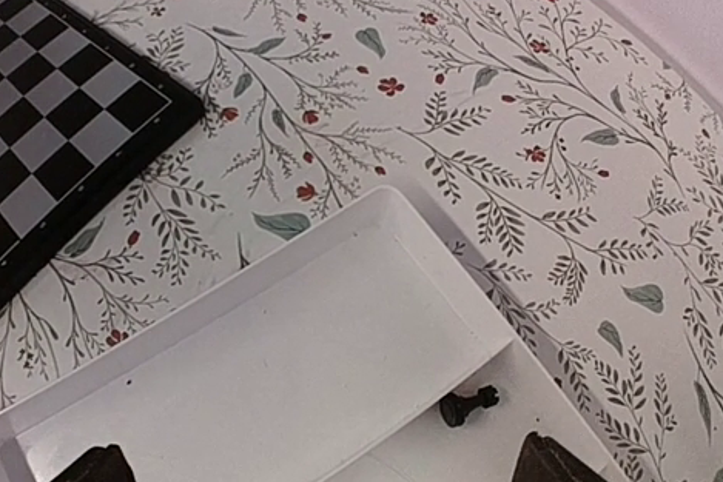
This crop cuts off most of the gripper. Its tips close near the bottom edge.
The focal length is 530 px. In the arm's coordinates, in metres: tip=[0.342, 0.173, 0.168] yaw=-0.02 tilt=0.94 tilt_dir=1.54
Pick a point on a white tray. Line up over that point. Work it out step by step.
White tray: at (282, 367)
Where the gripper would land: (314, 473)
Error right in the picture ≈ -0.014 m
Error up in the picture ≈ 0.055 m
Picture right, in the arm's axes = (cos(yaw), sin(yaw)) = (cos(-0.02), sin(-0.02)) = (1.000, -0.020)
Picture up, in the arm's axes = (-sin(yaw), cos(yaw)) = (0.020, 1.000)
Move = error right × picture right + error up × picture up = -0.014 × (1.000, -0.020) + 0.055 × (0.020, 1.000) = (-0.013, 0.055) m
Target = tip + move = (0.342, 0.173) + (-0.013, 0.055) = (0.329, 0.228) m
Length of the move = √((-0.013)² + 0.055²) = 0.057 m
Lined up before moving (within 0.02 m)? 0.057 ≥ 0.02, so no
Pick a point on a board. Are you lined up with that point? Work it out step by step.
Board: at (5, 136)
Where the gripper would land: (314, 473)
Error right in the picture ≈ -0.205 m
Error up in the picture ≈ 0.195 m
Picture right, in the arm's axes = (cos(yaw), sin(yaw)) = (cos(-0.02), sin(-0.02)) = (1.000, -0.020)
Picture up, in the arm's axes = (-sin(yaw), cos(yaw)) = (0.020, 1.000)
Move = error right × picture right + error up × picture up = -0.205 × (1.000, -0.020) + 0.195 × (0.020, 1.000) = (-0.201, 0.199) m
Target = tip + move = (0.342, 0.173) + (-0.201, 0.199) = (0.141, 0.372) m
Length of the move = √((-0.201)² + 0.199²) = 0.283 m
Lined up (within 0.02 m)? 0.283 ≥ 0.02, so no
